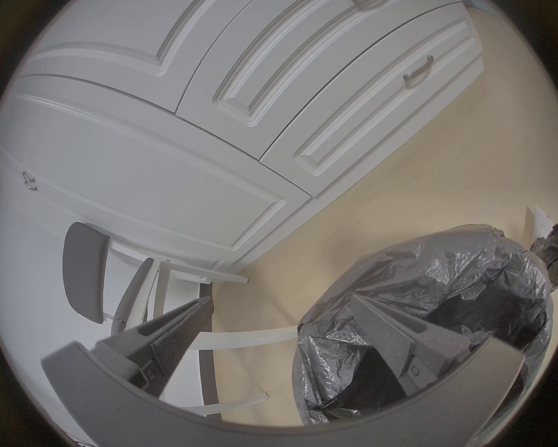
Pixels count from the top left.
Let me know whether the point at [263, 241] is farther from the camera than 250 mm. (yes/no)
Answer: yes
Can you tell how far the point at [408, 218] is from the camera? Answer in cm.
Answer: That's 26.7 cm.
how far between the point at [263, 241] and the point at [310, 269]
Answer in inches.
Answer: Straight line: 8.0 in.
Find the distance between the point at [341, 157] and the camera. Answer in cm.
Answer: It's roughly 31.3 cm from the lens.
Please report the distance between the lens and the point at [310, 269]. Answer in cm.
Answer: The depth is 43.5 cm.
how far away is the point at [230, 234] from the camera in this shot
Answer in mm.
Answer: Maybe 481 mm.
